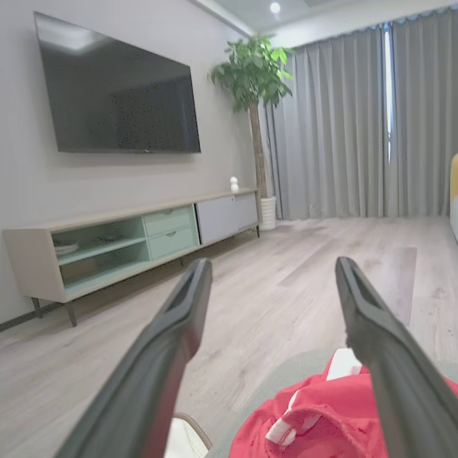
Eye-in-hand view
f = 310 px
Q1. How far would I have to move to get from the low cabinet to the dark television in a straight line?
A1. 0.98 meters

Q2. Does the dark television measure less than 0.35 meters from side to side?
A2. No

